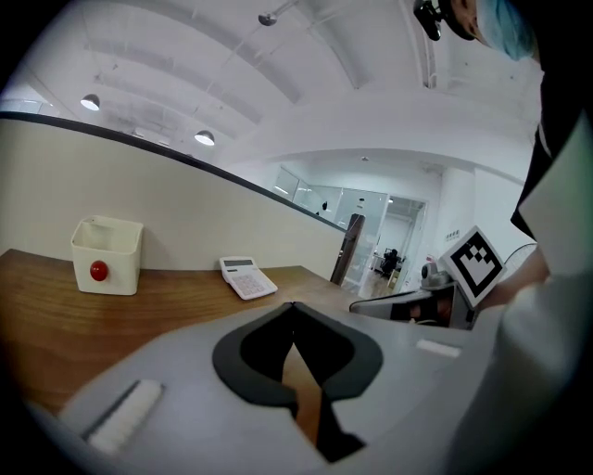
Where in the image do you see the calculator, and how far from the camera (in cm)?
(246,276), 36.0 cm

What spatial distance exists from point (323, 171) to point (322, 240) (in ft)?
12.082

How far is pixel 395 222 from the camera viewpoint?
3.678 metres

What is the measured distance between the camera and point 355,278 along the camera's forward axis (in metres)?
3.269

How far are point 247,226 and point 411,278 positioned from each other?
298.0cm

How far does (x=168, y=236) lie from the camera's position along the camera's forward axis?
0.252 m

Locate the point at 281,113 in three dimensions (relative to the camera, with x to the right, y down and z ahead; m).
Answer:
(-0.352, -2.935, 2.730)

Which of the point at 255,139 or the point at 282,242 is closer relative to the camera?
the point at 282,242

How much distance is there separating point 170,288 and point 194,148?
496.6cm

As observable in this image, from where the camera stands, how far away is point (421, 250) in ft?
7.166

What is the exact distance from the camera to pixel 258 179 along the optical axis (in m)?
3.465

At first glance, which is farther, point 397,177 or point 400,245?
point 400,245

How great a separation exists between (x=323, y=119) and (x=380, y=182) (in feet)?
6.656

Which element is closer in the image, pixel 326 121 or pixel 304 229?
pixel 304 229

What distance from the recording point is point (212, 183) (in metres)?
0.297

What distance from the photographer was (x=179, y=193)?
0.811 ft

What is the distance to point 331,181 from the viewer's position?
150.11 inches

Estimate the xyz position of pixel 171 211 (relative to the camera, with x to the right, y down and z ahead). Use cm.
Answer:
(-27.3, -5.1, 24.6)
